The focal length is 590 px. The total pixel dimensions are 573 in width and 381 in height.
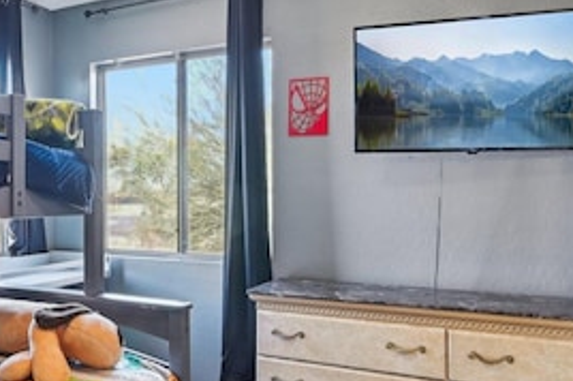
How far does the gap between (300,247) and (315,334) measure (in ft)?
1.98

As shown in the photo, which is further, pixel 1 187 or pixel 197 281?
pixel 197 281

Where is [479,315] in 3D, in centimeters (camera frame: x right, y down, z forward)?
(71, 48, 235)

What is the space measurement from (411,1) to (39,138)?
1.82 meters

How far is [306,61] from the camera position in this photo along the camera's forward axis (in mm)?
3064

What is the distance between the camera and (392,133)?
278 cm

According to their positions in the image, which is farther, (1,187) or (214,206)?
(214,206)

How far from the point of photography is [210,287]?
3262mm

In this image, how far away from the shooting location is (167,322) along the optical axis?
6.95 ft

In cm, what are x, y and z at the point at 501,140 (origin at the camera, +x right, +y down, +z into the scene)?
(88, -21, 264)

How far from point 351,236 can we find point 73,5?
224cm

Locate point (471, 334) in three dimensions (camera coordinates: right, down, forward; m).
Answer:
(0.69, 0.56, 2.38)

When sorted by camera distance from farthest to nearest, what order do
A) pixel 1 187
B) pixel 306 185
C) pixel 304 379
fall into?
pixel 306 185 > pixel 304 379 > pixel 1 187

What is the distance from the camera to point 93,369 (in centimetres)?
189

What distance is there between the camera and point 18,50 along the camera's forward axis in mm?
3211

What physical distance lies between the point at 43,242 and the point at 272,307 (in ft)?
5.52

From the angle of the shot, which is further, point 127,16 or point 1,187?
point 127,16

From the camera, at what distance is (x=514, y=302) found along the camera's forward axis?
2.49 metres

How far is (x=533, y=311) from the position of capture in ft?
7.65

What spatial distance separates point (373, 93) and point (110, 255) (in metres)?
1.85

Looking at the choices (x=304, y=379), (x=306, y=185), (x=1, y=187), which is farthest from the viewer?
(x=306, y=185)

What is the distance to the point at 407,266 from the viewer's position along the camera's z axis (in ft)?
9.46

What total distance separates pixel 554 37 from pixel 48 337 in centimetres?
224
